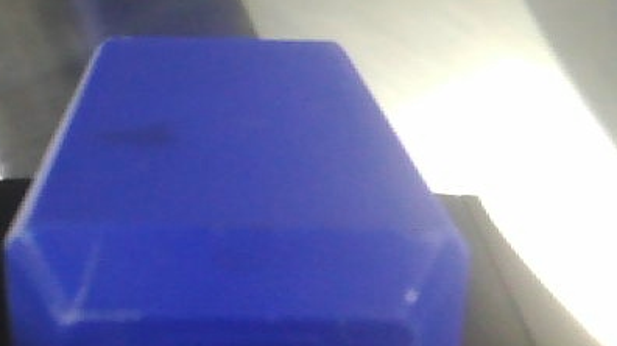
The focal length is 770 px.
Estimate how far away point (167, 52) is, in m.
0.118
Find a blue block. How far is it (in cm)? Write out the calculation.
Location: (236, 264)
Edge pixels: (7, 261), (466, 261)
Span in the image = 466 − 7 = 459 px
True span ≈ 4.3 cm
Depth = focal length × true span / span in the image = 770 × 4.3 / 459 = 7.2 cm
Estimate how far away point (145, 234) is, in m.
0.073
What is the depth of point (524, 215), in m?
0.211
